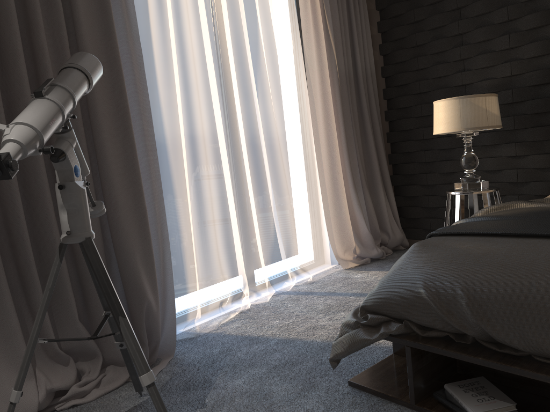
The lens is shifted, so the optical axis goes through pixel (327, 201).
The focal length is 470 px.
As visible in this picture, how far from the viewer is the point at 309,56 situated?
3644mm

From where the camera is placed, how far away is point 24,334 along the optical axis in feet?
6.46

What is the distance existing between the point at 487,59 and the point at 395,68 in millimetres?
889

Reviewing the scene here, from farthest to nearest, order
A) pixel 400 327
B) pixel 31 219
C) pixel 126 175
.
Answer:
pixel 126 175 → pixel 31 219 → pixel 400 327

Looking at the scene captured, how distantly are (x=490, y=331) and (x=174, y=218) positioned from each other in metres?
1.83

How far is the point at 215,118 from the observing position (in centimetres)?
286

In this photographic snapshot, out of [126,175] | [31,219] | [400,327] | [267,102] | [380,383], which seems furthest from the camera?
[267,102]

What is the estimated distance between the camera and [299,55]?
362 cm

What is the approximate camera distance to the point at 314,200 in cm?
373

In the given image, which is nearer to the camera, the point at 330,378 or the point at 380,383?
the point at 380,383

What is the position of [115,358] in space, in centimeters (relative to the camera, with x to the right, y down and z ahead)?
(-95, 71, 213)

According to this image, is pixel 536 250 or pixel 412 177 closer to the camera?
pixel 536 250

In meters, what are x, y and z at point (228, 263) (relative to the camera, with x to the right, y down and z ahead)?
(-0.62, 0.39, 2.99)

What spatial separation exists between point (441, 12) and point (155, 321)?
318cm

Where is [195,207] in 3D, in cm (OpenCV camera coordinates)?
(-79, 4, 283)

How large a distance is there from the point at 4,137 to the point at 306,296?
2.23 metres

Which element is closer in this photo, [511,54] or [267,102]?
[267,102]

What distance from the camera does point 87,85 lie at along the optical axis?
1.67 meters

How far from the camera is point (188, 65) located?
8.97 feet

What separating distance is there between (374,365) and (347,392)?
21 cm

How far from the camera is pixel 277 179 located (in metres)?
3.37

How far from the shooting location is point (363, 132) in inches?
165

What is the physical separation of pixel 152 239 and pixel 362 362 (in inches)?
47.7
